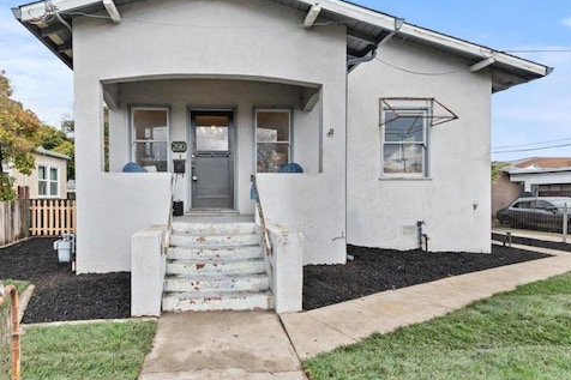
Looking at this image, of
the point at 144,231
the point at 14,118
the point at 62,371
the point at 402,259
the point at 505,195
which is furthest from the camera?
the point at 505,195

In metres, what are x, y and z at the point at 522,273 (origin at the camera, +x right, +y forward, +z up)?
(4.44, 7.47, -1.60)

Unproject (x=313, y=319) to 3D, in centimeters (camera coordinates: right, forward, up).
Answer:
(33, 465, -162)

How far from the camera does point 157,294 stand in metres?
4.62

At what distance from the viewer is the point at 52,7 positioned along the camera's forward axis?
5694mm

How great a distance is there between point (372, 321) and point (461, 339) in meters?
0.94

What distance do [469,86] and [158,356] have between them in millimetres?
9616

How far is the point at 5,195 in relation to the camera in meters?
10.3

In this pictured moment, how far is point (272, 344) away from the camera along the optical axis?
3878 millimetres

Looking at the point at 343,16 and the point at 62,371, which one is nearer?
the point at 62,371

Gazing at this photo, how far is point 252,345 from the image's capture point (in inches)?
150

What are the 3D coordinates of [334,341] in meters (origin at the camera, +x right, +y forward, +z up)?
(0.50, 3.98, -1.61)

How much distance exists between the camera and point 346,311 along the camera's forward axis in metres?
4.97

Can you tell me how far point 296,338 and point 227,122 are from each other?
5900 millimetres

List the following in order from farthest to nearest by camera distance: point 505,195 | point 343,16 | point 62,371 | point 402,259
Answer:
point 505,195 → point 402,259 → point 343,16 → point 62,371

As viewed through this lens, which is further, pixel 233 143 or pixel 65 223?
pixel 65 223

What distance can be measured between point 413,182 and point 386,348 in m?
6.42

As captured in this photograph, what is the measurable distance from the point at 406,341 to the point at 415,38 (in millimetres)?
7706

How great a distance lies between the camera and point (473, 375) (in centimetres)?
325

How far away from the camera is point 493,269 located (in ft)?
25.8

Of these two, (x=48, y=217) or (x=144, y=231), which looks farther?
(x=48, y=217)

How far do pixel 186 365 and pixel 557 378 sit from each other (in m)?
3.13

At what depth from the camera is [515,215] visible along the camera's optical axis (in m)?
17.1
